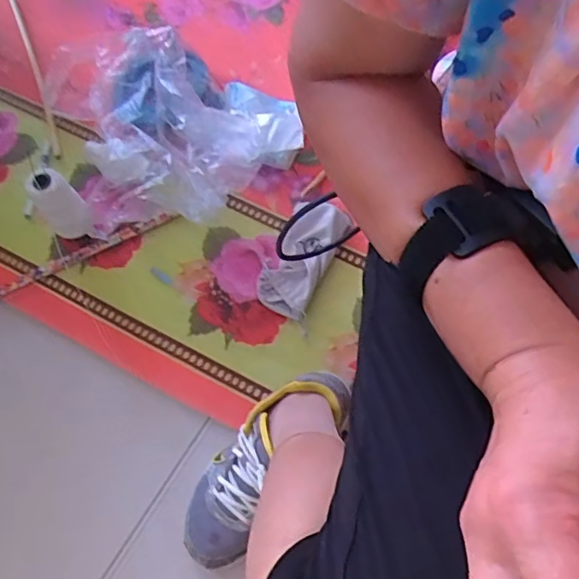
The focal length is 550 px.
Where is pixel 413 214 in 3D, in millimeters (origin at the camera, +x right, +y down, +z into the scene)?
(62, -38, 276)

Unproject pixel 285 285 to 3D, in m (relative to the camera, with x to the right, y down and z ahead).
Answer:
(-0.006, -0.006, 0.723)

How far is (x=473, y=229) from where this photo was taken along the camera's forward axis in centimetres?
26.1

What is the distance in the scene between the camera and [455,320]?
26.0 centimetres

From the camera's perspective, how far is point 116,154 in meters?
0.722

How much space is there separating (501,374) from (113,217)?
0.597 m

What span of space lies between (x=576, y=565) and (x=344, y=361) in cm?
52.8

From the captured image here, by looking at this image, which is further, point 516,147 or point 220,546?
point 220,546

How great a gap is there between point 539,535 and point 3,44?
0.985m

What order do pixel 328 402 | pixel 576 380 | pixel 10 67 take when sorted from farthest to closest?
pixel 10 67
pixel 328 402
pixel 576 380

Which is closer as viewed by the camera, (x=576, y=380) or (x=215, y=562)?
(x=576, y=380)

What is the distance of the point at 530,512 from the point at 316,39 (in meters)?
0.249

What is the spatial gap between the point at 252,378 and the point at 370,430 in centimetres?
39.5

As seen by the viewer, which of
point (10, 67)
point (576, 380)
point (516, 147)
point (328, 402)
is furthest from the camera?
point (10, 67)

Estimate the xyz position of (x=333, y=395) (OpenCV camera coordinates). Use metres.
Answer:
(0.047, 0.114, 0.595)

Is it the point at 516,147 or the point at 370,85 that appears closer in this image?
the point at 516,147

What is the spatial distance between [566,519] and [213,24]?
88.2cm

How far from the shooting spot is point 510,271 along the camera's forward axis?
0.248m

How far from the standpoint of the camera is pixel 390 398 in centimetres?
30.6

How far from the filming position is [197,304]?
730 millimetres

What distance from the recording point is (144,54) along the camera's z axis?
795 mm

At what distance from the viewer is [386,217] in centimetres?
28.4

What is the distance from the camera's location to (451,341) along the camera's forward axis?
265 millimetres
